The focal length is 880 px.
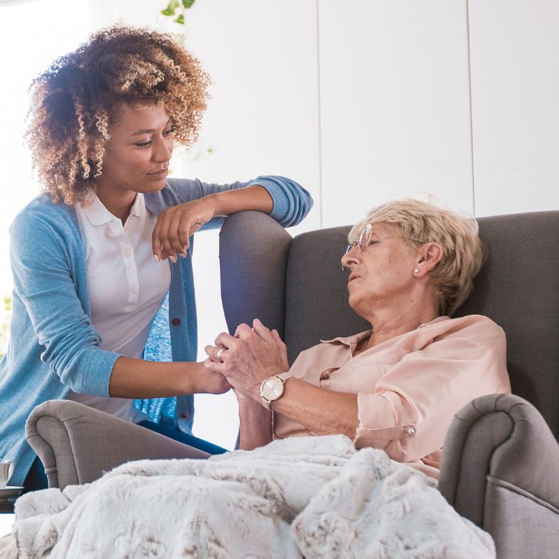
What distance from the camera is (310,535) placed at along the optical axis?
3.59 ft

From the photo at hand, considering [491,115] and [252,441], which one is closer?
[252,441]

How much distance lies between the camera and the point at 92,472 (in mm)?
1504

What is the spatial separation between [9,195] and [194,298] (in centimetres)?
230

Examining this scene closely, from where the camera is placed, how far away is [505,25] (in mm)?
2667

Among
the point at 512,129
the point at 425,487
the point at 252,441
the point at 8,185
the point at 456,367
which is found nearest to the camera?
the point at 425,487

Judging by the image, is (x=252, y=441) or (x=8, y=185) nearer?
(x=252, y=441)

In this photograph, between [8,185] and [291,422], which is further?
[8,185]

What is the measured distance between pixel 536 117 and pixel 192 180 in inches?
42.4

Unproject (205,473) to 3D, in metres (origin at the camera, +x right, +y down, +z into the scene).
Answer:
(-0.11, 0.28, 1.25)

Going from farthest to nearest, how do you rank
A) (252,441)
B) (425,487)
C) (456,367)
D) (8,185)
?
(8,185), (252,441), (456,367), (425,487)

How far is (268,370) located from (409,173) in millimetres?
1301

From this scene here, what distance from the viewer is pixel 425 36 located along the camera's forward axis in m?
2.77

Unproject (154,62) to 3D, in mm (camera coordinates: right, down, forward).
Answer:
(-282, -491, 1992)

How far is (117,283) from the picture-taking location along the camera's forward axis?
6.36 ft

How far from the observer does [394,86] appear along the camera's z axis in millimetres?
2799

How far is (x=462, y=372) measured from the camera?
147 centimetres

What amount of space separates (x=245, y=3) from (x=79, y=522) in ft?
7.45

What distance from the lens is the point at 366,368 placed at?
1640mm

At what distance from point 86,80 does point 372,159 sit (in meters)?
1.13

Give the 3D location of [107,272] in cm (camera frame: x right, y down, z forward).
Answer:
(-38, -2, 193)

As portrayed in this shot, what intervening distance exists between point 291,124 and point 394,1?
1.68 ft

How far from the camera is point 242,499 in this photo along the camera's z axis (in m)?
1.12
